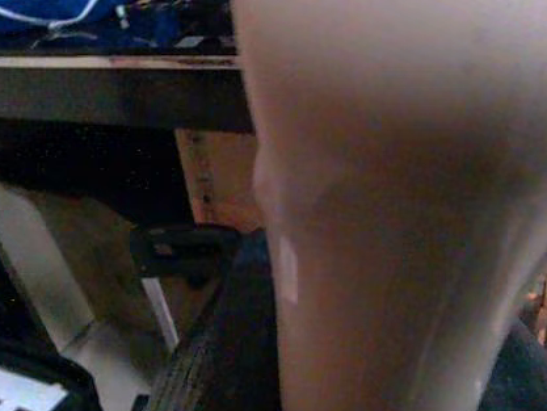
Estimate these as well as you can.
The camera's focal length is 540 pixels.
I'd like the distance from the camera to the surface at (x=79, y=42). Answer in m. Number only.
0.527

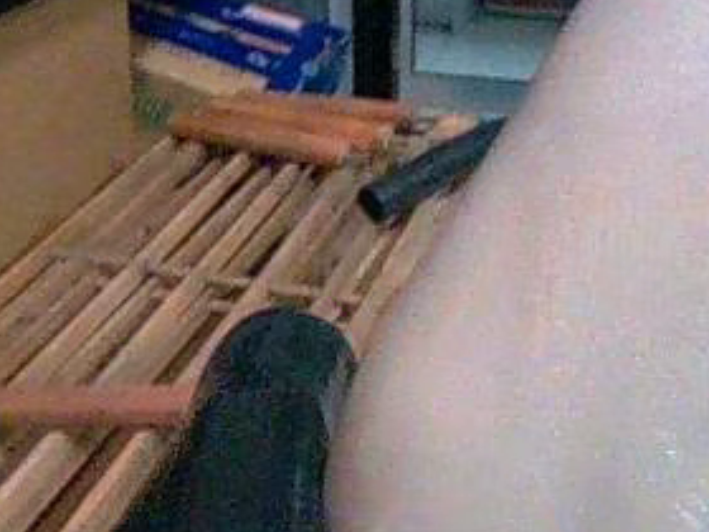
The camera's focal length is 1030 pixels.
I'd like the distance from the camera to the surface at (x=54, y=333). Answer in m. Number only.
0.643

